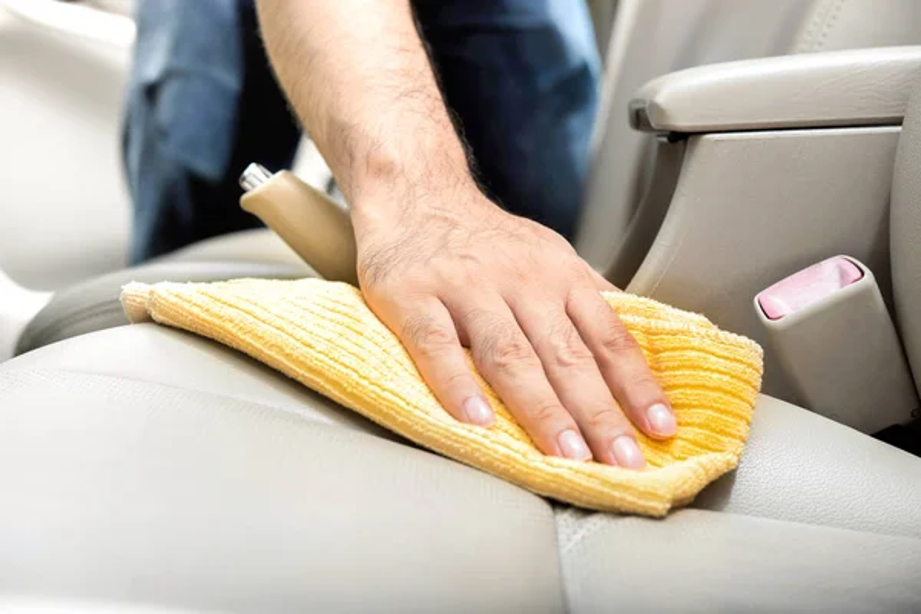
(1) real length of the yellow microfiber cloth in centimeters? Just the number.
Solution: 34.0
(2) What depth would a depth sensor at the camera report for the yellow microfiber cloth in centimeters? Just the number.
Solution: 67.6
